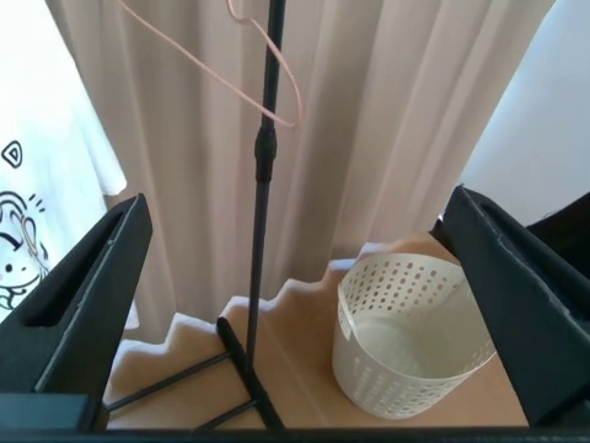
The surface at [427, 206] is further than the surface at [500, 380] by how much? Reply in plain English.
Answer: Approximately 26 centimeters.
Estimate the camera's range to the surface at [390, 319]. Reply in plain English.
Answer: It's about 133 centimeters away.
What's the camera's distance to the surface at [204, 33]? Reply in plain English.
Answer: The surface at [204, 33] sits about 65 centimeters away.
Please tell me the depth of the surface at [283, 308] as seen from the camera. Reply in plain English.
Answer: Its depth is about 137 centimeters.
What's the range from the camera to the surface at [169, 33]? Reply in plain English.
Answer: It's roughly 63 centimeters from the lens.
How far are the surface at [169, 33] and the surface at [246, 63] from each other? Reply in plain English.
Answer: I'd say 17 centimeters.
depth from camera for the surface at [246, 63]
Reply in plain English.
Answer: Roughly 77 centimeters.
